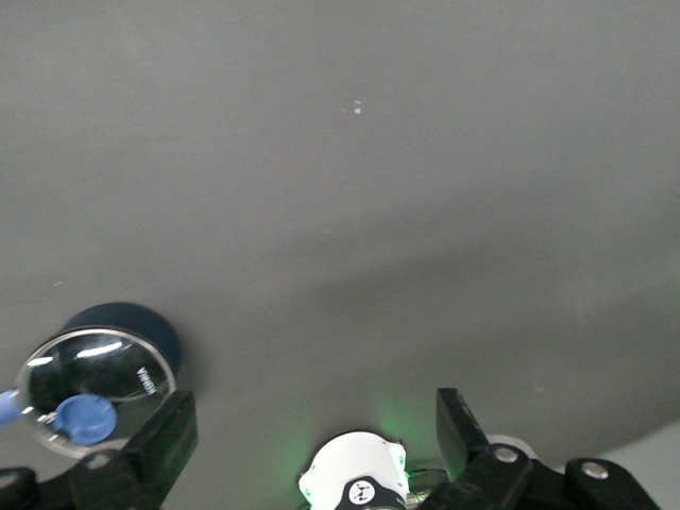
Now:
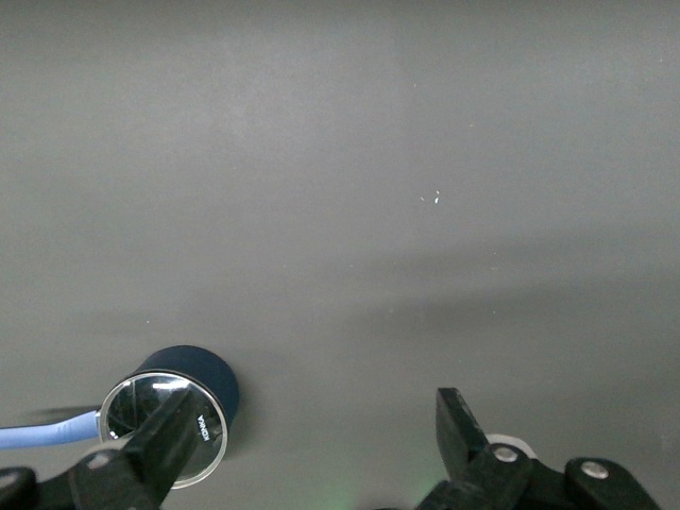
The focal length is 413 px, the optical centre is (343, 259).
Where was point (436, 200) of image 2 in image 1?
[358, 111]
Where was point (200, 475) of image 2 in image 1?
hidden
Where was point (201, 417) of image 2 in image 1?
[143, 368]
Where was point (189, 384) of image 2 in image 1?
[126, 338]
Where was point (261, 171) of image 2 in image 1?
[168, 94]
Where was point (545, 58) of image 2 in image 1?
out of view
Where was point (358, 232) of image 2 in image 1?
[283, 153]
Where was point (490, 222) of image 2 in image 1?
[412, 130]
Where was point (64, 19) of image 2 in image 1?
out of view
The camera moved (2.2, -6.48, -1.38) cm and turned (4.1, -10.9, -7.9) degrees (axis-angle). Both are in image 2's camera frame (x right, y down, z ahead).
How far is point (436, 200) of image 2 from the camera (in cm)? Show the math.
Match in image 1: (358, 111)
Lens distortion: small
With the camera's turn undone = (358, 111) rotated by (-4.1, 10.9, 7.9) degrees = (455, 149)
Disparity in y = 149 - 200 = -51 px
Pixels from centre = 149 - 259 = -110 px
Depth = (focal length × move down - pixels from centre × move ahead) / disparity = (413 × (-6.48) - (-110) × (-1.38)) / (-51) = (-2676.24 - 151.8) / (-51) = -2828.04 / (-51) = 55.5 cm
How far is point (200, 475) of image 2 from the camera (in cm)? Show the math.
Match in image 1: hidden, so can't triangulate
Depth ≈ 56.6 cm
